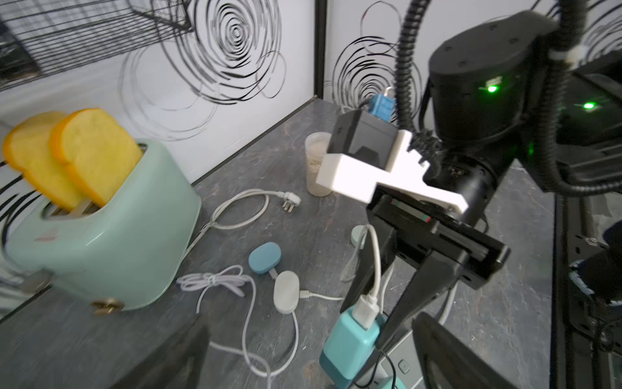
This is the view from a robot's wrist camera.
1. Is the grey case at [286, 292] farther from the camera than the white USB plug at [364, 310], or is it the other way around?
grey case
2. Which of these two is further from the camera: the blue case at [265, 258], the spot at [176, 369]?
blue case at [265, 258]
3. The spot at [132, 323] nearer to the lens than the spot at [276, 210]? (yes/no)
Yes.
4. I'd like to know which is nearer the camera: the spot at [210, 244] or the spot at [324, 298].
spot at [324, 298]
